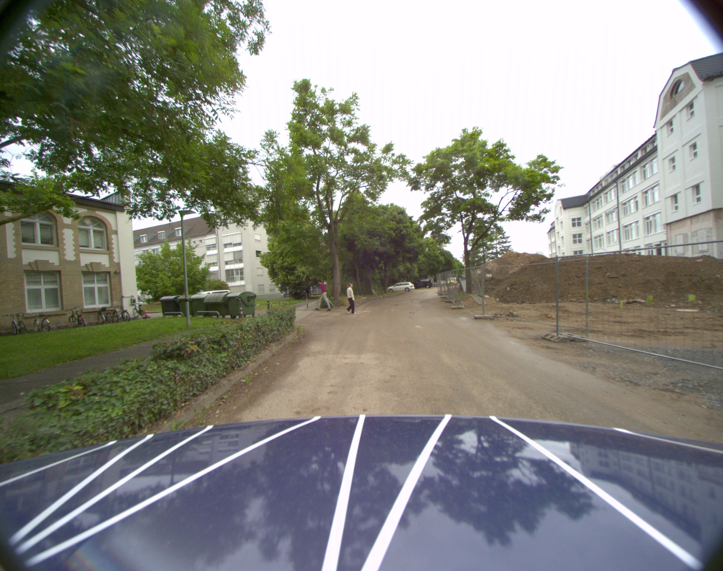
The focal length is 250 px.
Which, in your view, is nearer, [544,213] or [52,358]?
[52,358]

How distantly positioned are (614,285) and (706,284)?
2617mm

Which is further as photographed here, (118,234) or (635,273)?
(118,234)

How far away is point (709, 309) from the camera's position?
351 inches

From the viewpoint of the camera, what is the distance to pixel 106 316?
1500cm

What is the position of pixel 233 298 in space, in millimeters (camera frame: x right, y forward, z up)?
(-6511, 12823, -531)

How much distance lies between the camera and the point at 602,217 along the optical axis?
52012mm

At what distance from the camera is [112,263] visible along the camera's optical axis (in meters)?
16.6

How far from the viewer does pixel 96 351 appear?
7011mm

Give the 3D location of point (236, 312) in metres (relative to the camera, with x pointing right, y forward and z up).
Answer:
(-6.41, 12.85, -1.20)

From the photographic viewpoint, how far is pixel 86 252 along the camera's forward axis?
15.5 m

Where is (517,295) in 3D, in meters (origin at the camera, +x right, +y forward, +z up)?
(9.28, 15.25, -0.42)

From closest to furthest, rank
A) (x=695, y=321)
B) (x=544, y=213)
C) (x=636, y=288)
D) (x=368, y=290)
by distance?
(x=695, y=321), (x=636, y=288), (x=544, y=213), (x=368, y=290)

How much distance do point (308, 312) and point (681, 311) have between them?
16752mm

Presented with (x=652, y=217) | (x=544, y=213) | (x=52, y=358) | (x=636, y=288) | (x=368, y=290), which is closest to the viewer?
(x=52, y=358)

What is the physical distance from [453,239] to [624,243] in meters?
44.0

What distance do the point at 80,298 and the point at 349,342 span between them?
1815 cm

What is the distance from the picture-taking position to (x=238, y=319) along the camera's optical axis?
504 inches

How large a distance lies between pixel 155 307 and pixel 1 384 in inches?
1214

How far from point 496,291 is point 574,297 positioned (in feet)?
21.0

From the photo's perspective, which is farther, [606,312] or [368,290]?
[368,290]

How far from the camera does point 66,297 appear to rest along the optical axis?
14653 mm

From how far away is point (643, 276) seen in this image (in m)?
11.7
